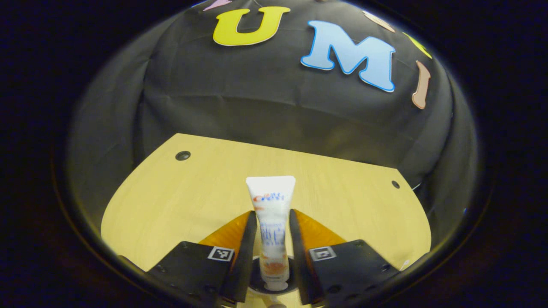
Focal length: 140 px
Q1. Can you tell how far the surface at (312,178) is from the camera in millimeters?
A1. 406 millimeters

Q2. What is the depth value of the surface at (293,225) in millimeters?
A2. 116 millimeters

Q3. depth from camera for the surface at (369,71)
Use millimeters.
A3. 331 millimeters

